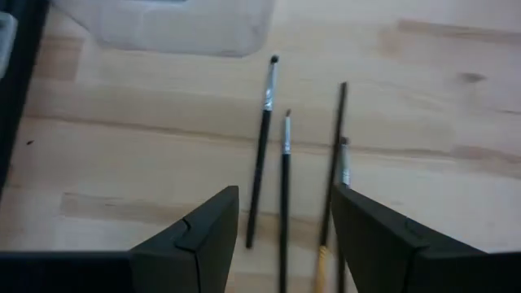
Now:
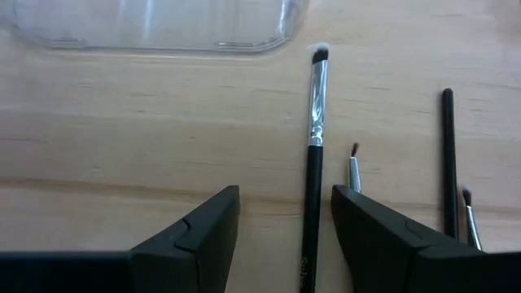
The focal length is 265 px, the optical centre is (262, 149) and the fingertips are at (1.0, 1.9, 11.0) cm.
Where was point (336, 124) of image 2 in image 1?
[280, 98]
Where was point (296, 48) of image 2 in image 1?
[261, 54]
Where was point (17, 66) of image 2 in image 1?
[97, 58]
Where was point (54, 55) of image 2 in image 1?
[117, 52]
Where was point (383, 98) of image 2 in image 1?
[307, 85]
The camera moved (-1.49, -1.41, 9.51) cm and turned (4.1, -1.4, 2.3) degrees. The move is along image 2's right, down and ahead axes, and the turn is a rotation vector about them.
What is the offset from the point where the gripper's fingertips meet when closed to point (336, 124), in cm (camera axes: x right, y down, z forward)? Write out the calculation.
In image 1: (280, 98)
Lens distortion: small
Corrected for the turn = (280, 98) rotated by (-4.1, 1.4, -2.3) degrees = (285, 117)
Parallax in x = 285 − 336 = -51 px
Pixels from centre = 285 − 262 = 23 px
Depth = (focal length × move right − pixels from centre × move ahead) / parallax = (265 × (-1.49) − 23 × 9.51) / (-51) = (-394.85 − 218.73) / (-51) = -613.58 / (-51) = 12.0 cm
Right of the camera = (x − centre x) × depth / focal length = (336 − 262) × 12.0 / 265 = 3.4 cm
Down from the camera = (y − centre y) × depth / focal length = (124 − 149) × 12.0 / 265 = -1.1 cm
Offset = (right, down, depth) − fingertips = (3.4, -1.1, 12.0) − (1.0, 1.9, 11.0) = (2.4, -3.0, 1.0) cm
If I closed now, would that point be between the fingertips? no
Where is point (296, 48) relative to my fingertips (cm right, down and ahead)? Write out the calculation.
In image 1: (261, 54)
Lens distortion: small
Corrected for the turn = (261, 54) rotated by (-4.1, 1.4, -2.3) degrees = (264, 75)
Parallax in x = 264 − 296 = -32 px
Pixels from centre = 264 − 262 = 2 px
Depth = (focal length × move right − pixels from centre × move ahead) / parallax = (265 × (-1.49) − 2 × 9.51) / (-32) = (-394.85 − 19.02) / (-32) = -413.87 / (-32) = 12.9 cm
Right of the camera = (x − centre x) × depth / focal length = (296 − 262) × 12.9 / 265 = 1.7 cm
Down from the camera = (y − centre y) × depth / focal length = (48 − 149) × 12.9 / 265 = -4.9 cm
Offset = (right, down, depth) − fingertips = (1.7, -4.9, 12.9) − (1.0, 1.9, 11.0) = (0.7, -6.8, 1.9) cm
If I closed now, would that point be between the fingertips? no
